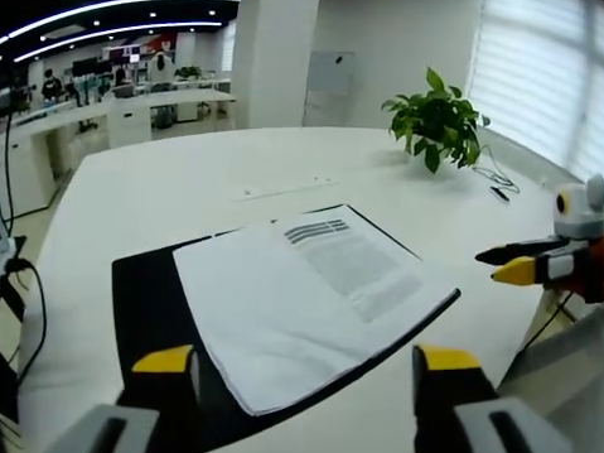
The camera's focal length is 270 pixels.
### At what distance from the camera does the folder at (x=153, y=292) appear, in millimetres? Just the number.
325

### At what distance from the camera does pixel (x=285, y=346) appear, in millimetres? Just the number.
283

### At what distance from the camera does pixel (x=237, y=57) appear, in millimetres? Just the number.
2592

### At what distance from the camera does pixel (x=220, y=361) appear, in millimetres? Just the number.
257

